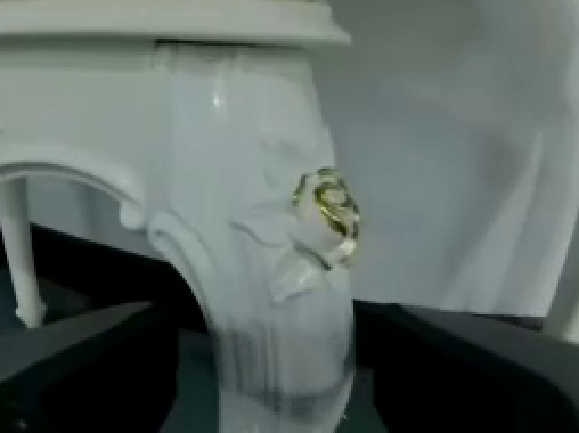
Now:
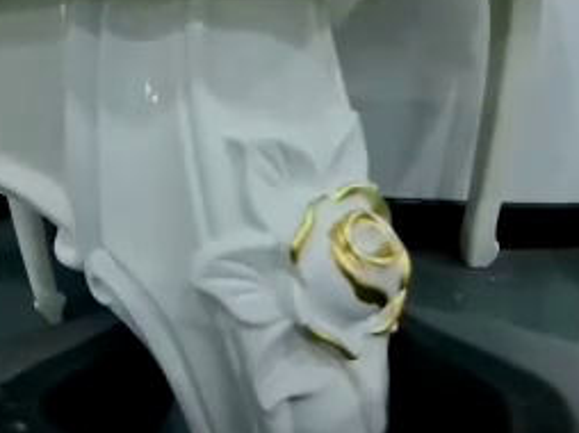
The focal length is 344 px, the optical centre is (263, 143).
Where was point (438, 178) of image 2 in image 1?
[502, 285]
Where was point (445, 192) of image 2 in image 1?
[515, 306]
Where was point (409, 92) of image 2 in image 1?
[469, 153]
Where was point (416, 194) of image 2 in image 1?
[465, 304]
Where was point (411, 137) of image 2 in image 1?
[467, 223]
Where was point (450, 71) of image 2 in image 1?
[533, 124]
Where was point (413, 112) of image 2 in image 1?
[474, 185]
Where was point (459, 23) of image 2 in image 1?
[549, 49]
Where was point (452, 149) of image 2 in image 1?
[526, 241]
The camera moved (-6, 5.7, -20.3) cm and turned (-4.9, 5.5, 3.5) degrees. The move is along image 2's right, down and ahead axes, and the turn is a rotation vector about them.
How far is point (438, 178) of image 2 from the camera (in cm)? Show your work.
Same point in image 1: (502, 285)
Lens distortion: too large to triangulate
Estimated depth ≈ 60.3 cm
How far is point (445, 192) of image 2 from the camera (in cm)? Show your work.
Same point in image 1: (515, 306)
Lens distortion: too large to triangulate
Estimated depth ≈ 60.8 cm
